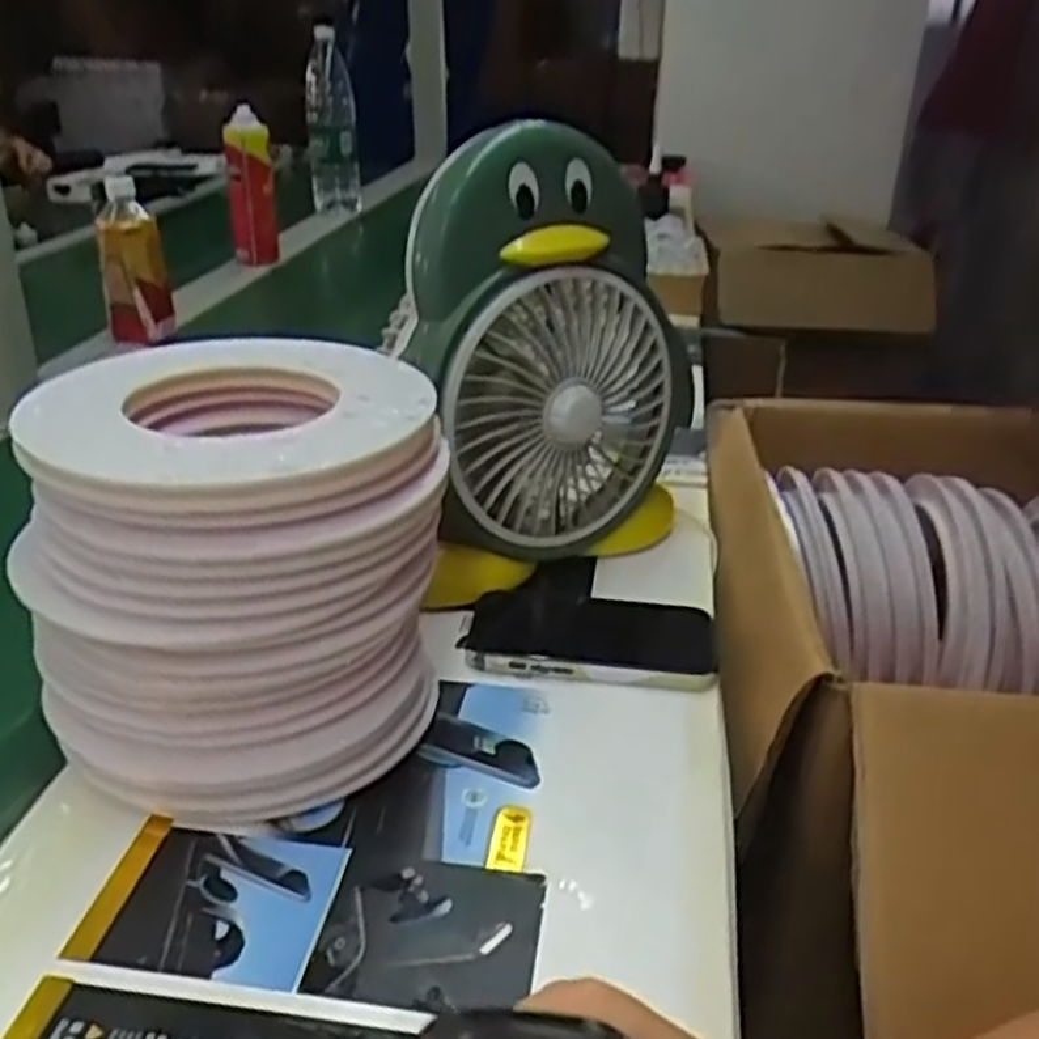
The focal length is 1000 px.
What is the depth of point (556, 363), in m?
0.630
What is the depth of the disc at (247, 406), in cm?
48.4
